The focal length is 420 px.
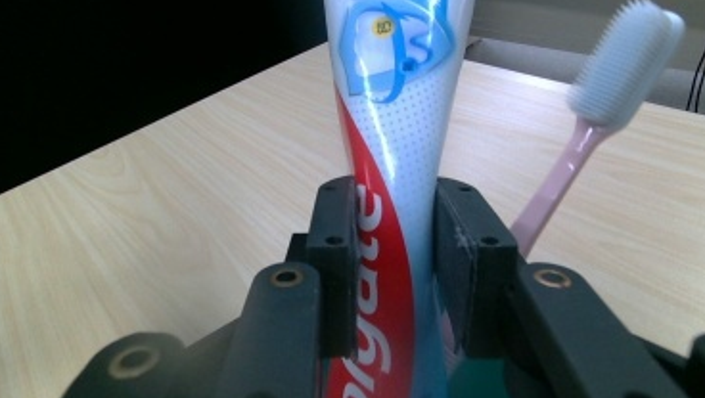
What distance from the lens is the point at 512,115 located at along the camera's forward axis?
0.357m

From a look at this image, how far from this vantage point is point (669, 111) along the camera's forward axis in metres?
0.327

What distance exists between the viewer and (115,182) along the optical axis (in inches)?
14.42

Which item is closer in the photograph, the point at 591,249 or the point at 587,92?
the point at 587,92

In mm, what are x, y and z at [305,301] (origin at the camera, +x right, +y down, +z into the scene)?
(-7, 16, 65)

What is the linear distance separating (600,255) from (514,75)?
0.773 feet

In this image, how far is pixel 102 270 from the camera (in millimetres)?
286

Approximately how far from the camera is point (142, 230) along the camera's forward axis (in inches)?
12.23

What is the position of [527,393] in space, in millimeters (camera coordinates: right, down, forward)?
(29, 33, 70)

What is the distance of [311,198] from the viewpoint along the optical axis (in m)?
0.311

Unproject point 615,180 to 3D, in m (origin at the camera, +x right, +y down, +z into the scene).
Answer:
(0.178, -0.012, 0.278)

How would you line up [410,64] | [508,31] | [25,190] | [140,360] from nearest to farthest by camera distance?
[140,360] < [410,64] < [25,190] < [508,31]

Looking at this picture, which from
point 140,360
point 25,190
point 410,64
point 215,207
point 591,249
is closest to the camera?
point 140,360

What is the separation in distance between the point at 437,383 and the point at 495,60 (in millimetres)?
1577

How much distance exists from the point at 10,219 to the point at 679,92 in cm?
144.0

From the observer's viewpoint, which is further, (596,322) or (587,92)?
(587,92)

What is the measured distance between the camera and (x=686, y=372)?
0.195 feet

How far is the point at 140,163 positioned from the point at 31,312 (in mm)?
160

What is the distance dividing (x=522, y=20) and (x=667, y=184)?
1267 millimetres

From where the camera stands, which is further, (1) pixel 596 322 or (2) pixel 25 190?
(2) pixel 25 190

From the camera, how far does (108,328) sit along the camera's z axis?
0.813 ft

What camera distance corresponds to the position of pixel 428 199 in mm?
91

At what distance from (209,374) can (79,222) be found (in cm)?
33.1
